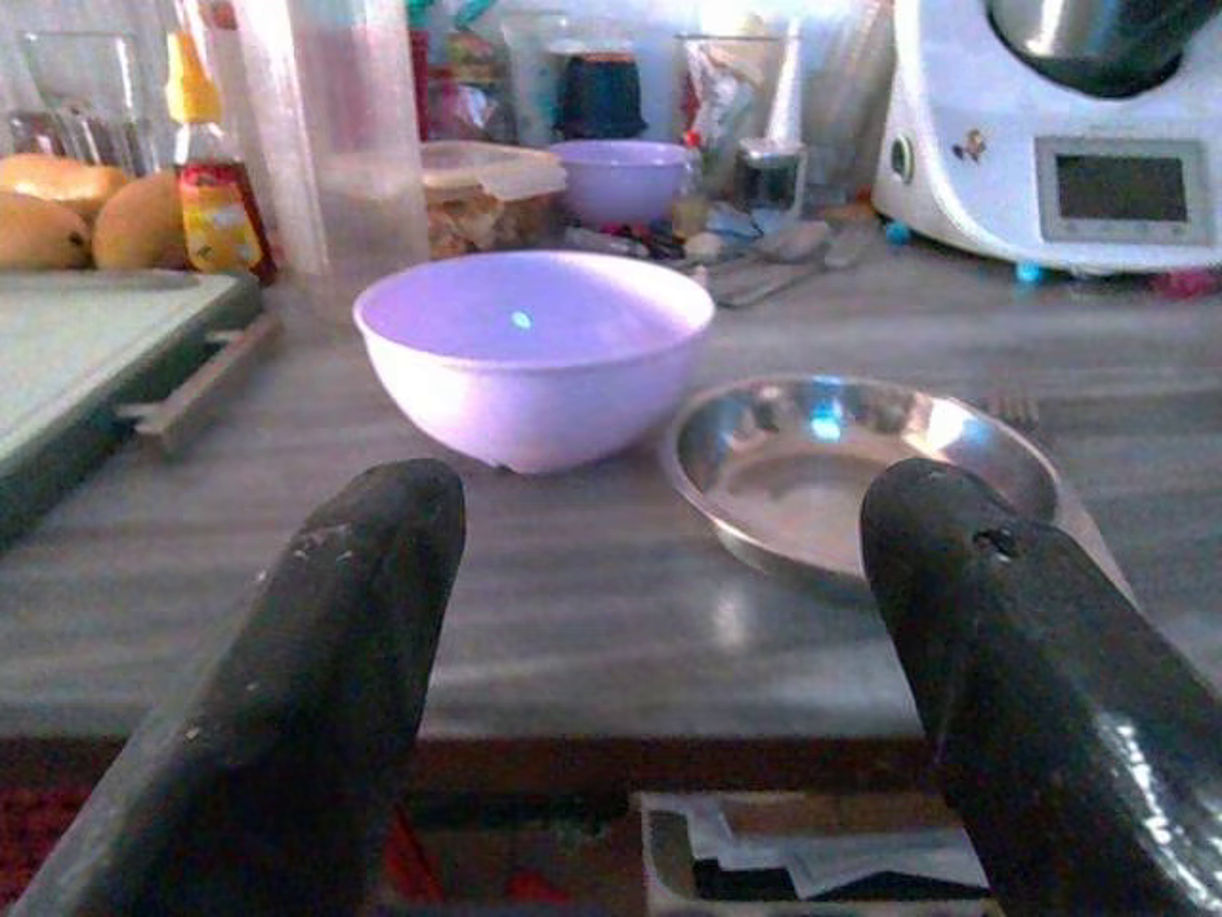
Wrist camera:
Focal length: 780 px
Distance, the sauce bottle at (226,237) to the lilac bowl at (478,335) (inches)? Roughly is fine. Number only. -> 10
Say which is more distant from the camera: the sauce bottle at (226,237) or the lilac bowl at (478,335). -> sauce bottle
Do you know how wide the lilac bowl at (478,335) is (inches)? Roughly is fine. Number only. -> 5
